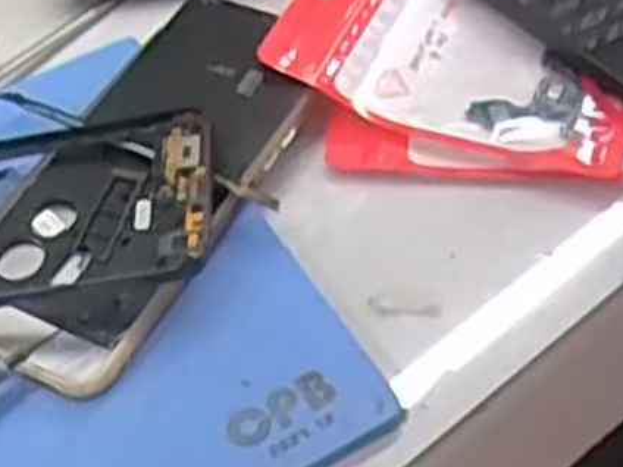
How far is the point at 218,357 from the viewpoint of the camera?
0.386 m

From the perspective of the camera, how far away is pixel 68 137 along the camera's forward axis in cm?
43.8

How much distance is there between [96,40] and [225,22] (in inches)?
2.68

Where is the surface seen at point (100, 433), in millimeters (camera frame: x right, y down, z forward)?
(-68, 65, 372)

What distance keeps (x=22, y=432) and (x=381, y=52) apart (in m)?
0.212

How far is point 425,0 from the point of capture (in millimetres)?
494

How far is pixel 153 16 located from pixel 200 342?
0.182 meters

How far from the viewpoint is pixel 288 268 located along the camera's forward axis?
16.03 inches

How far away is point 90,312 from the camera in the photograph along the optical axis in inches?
15.72

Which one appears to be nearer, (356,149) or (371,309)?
(371,309)

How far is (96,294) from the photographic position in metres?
0.398

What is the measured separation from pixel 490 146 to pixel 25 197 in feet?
0.592

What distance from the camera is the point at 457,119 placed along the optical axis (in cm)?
44.8

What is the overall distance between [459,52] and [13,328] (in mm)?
214

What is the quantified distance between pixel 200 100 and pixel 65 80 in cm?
6.2

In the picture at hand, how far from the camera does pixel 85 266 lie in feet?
1.358

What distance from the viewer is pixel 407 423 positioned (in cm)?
37.1

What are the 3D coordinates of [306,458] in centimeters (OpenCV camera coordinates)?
(-0.2, 7.1, 36.1)

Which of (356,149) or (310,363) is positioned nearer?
(310,363)

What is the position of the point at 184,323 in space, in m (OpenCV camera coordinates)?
(-0.044, 0.031, 0.395)
